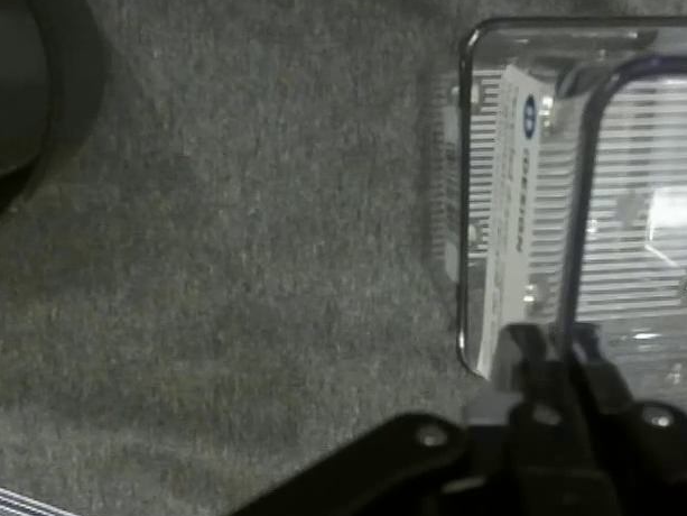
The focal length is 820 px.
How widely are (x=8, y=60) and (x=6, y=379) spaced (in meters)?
0.113

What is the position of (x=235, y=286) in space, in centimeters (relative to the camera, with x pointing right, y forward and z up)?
(-3.9, 30.5, -1.1)

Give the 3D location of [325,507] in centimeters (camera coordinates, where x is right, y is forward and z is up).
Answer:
(-0.2, 10.2, -3.1)

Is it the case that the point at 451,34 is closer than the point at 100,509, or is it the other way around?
the point at 451,34

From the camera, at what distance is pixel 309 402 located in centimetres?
32.2

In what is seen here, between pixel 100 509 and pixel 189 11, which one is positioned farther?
pixel 100 509

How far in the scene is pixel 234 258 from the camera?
0.993ft

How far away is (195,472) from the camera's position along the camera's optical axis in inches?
12.68

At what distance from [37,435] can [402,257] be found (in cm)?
15.0

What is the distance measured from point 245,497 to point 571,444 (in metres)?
0.235

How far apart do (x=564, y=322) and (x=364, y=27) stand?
16.2 centimetres

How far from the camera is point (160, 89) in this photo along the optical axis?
0.934 ft

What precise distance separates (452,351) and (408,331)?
0.067ft

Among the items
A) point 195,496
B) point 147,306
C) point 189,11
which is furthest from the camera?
point 195,496

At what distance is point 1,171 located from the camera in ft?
0.869

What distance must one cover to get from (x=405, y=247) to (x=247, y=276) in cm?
6.0

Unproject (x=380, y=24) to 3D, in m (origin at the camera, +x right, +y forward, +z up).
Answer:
(0.013, 0.288, 0.081)

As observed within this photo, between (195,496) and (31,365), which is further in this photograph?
(195,496)

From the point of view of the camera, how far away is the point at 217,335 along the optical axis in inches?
12.13

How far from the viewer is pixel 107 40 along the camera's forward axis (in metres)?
0.278

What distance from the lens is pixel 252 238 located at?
11.89 inches

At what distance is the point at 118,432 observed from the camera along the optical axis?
1.028 ft

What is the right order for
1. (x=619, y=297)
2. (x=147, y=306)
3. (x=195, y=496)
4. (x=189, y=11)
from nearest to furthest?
(x=619, y=297) → (x=189, y=11) → (x=147, y=306) → (x=195, y=496)
